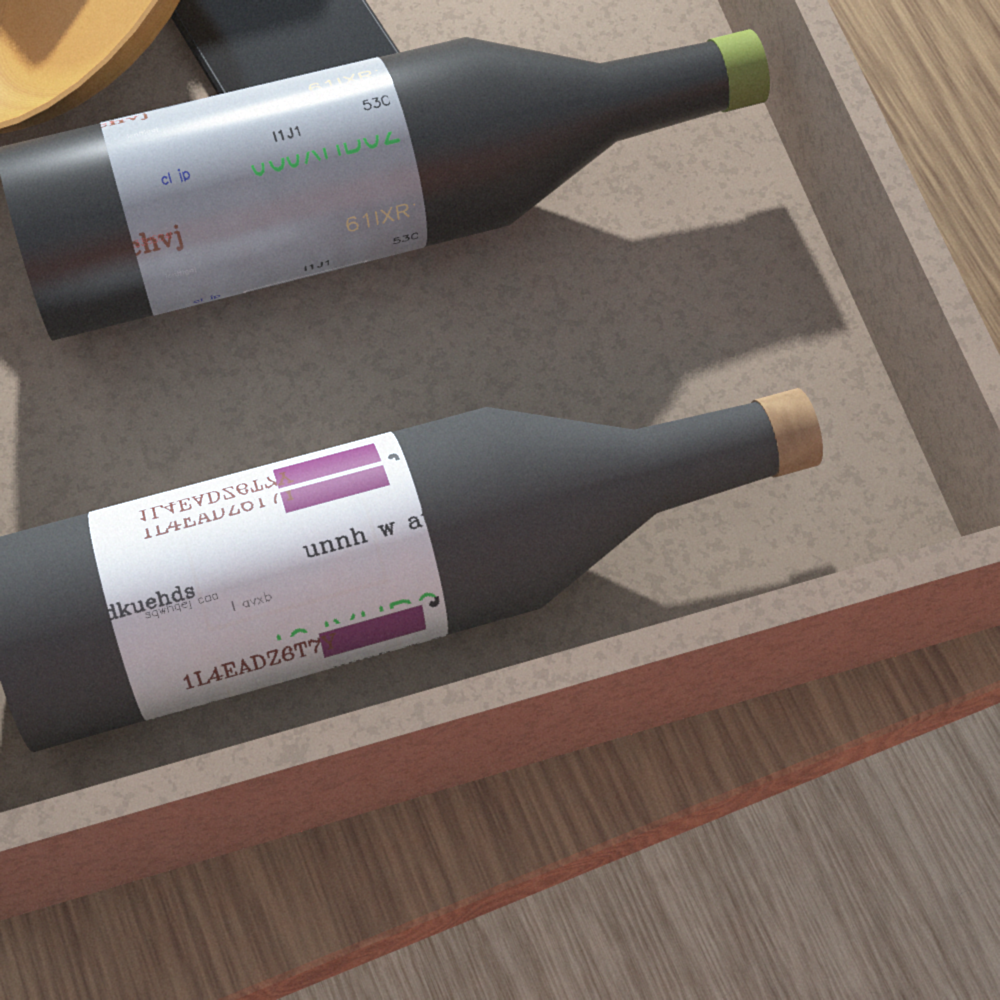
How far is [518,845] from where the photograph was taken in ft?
2.20

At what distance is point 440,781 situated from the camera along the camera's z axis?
0.67m

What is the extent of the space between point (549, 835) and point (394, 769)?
0.226 ft

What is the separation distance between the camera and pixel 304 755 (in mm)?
606

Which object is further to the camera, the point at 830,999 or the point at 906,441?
the point at 830,999

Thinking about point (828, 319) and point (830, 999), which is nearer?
point (828, 319)

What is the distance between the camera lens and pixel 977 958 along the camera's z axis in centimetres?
155.7

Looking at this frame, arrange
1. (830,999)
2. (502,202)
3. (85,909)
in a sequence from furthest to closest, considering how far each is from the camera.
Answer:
(830,999), (502,202), (85,909)

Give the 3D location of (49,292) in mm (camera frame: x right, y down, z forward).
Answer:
(-167, -77, 694)

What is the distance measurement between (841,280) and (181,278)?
0.881ft

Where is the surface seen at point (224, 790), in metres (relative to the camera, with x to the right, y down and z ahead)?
(-0.089, 0.094, 0.605)

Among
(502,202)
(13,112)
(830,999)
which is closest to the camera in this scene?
(502,202)

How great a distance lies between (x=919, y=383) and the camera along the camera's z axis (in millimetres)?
722

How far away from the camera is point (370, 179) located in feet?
2.31

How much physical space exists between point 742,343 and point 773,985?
92.3cm

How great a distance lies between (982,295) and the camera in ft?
2.54

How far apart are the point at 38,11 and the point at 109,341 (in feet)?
0.53

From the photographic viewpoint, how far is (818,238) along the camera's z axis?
780 mm

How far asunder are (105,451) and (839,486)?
0.29 m

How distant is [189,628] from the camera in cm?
62.9

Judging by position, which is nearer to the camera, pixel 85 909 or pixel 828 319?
pixel 85 909

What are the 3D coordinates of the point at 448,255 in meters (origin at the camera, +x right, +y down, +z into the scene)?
(-0.021, -0.101, 0.773)

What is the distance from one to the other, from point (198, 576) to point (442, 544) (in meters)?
0.08
